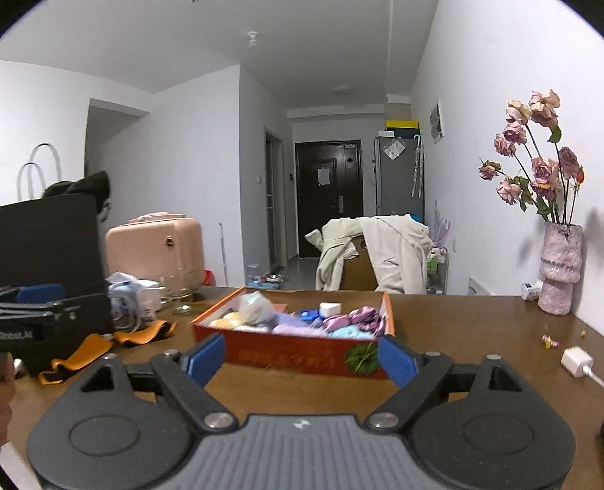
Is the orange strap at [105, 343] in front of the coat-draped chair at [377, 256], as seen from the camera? yes
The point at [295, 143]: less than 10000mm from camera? yes
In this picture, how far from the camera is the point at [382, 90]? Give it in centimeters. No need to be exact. 326cm
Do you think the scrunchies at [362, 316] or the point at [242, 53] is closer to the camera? the scrunchies at [362, 316]
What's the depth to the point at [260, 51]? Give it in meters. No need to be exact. 2.22m
